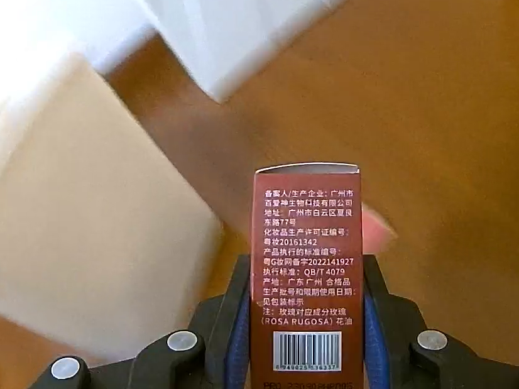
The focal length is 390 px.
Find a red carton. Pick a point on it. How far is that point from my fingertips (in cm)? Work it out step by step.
Where the fingertips would meet: at (306, 274), depth ≈ 12.9 cm
Red carton: at (307, 293), depth ≈ 9.9 cm
Ahead = object depth - fingertip depth = 9.9 - 12.9 = -3.0 cm
Right of the fingertips ≈ 0.0 cm
Down from the fingertips ≈ -0.3 cm
Distance = √(ahead² + right² + down²) = √((-3.0)² + 0.0² + (-0.3)²) = 3.0 cm
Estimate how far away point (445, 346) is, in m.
0.08
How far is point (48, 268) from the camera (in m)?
0.24
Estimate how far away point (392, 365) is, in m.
0.07
